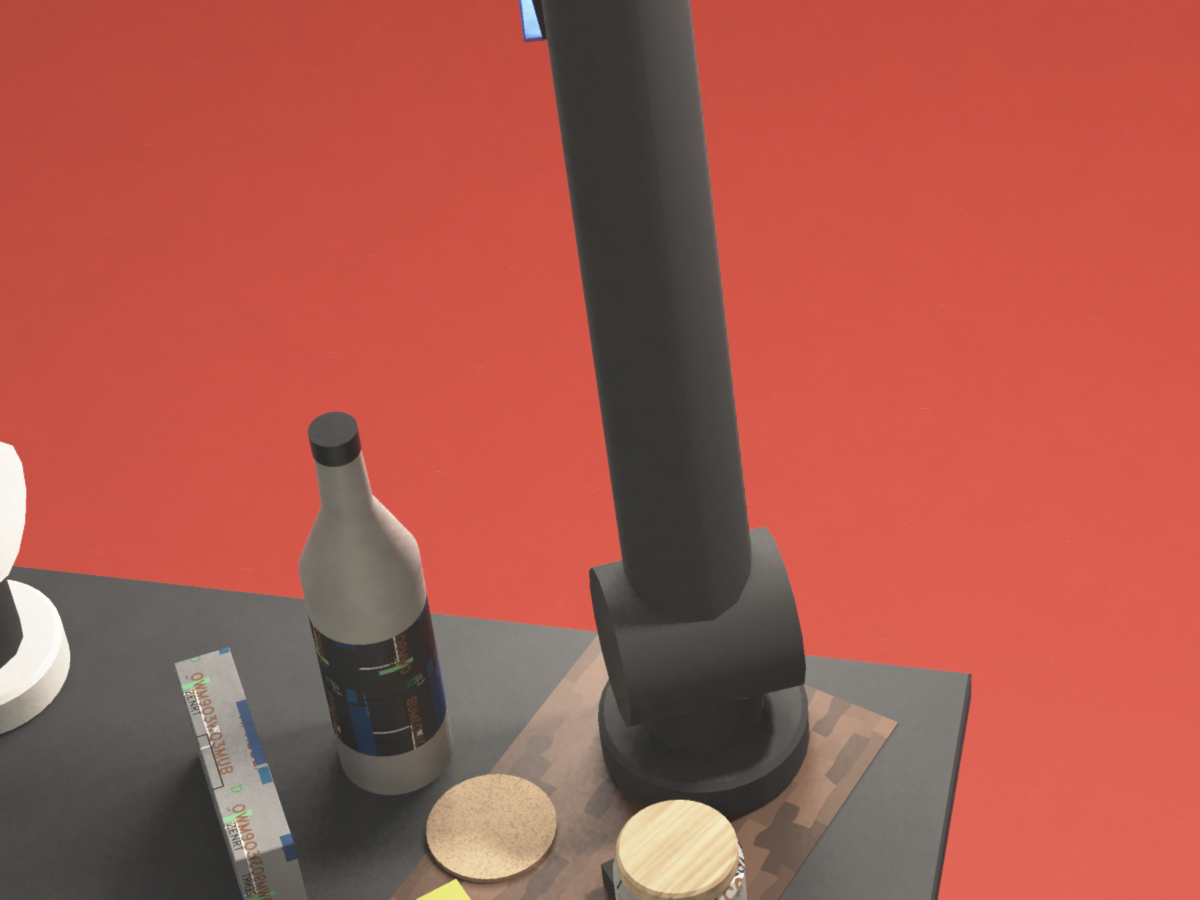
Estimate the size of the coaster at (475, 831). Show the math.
True size: about 8.3 cm
Edge pixels: (428, 841), (555, 815)
Size in pixels = sqrt((555 - 428)^2 + (841 - 815)^2) = 130 px
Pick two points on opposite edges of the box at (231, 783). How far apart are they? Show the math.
True size: about 3.8 cm
Edge pixels: (210, 790), (269, 772)
Size in pixels = sqrt((269 - 210)^2 + (790 - 772)^2) = 62 px
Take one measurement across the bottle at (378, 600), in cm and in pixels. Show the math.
True size: about 7.5 cm
Edge pixels: (308, 614), (426, 591)
Size in pixels = sqrt((426 - 308)^2 + (614 - 591)^2) = 120 px
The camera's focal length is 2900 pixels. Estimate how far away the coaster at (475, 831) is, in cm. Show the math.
Depth = focal length * true size / size in pixels = 2900 * 8.3 / 130 = 185.2 cm
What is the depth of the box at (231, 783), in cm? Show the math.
Depth = focal length * true size / size in pixels = 2900 * 3.8 / 62 = 177.7 cm
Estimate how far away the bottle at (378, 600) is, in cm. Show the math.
Depth = focal length * true size / size in pixels = 2900 * 7.5 / 120 = 181.2 cm
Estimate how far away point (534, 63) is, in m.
3.560
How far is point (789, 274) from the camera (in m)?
3.249
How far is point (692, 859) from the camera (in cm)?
167.0
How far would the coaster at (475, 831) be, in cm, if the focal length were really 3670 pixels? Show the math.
Depth = focal length * true size / size in pixels = 3670 * 8.3 / 130 = 234.3 cm
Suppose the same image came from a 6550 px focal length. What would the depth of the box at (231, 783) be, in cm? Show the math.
Depth = focal length * true size / size in pixels = 6550 * 3.8 / 62 = 401.5 cm
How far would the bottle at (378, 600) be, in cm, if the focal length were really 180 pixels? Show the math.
Depth = focal length * true size / size in pixels = 180 * 7.5 / 120 = 11.2 cm
